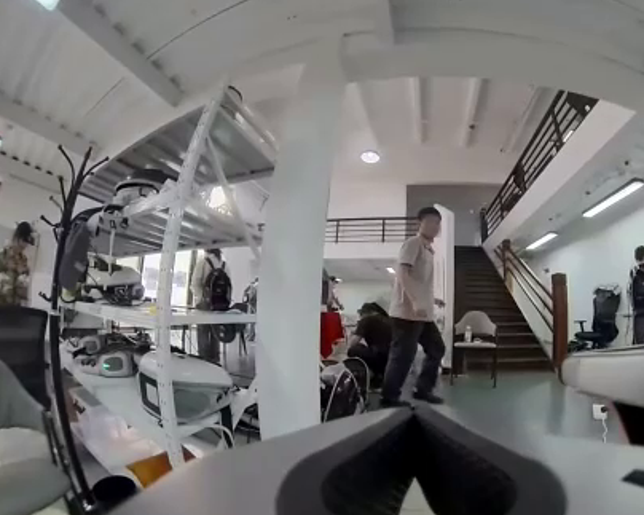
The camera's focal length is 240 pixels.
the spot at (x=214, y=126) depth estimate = 103.3 centimeters
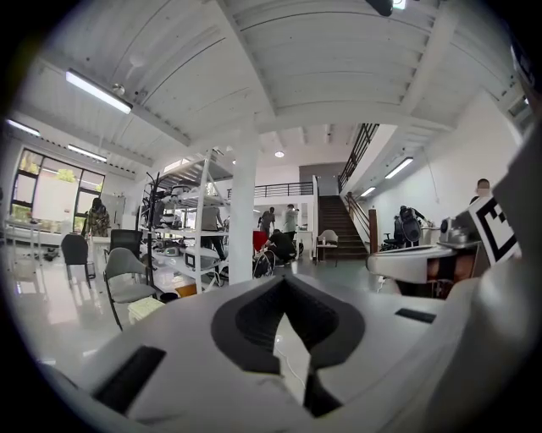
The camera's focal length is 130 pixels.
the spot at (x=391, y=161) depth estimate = 242.4 centimeters
